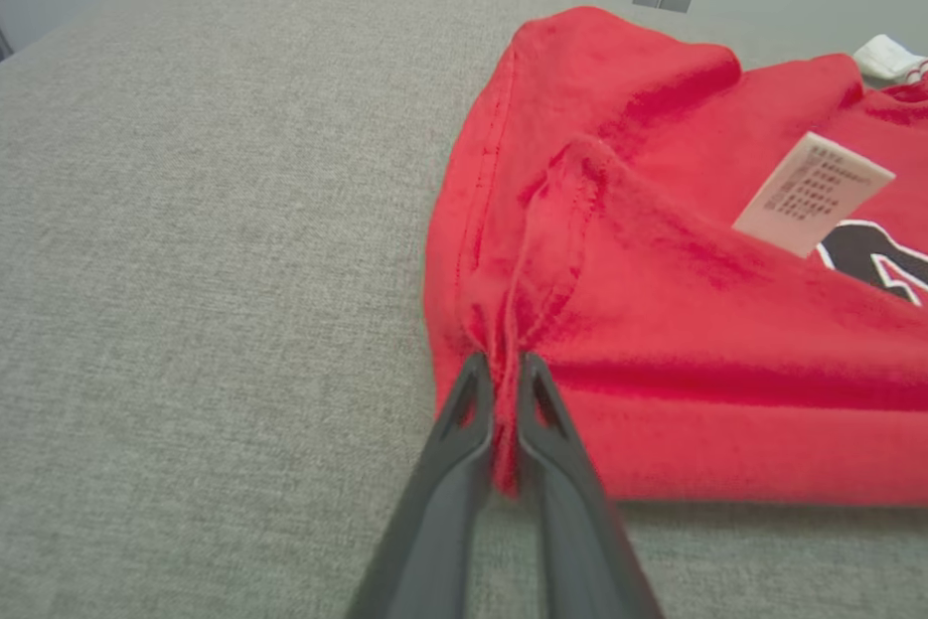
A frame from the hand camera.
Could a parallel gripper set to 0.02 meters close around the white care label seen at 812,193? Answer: No.
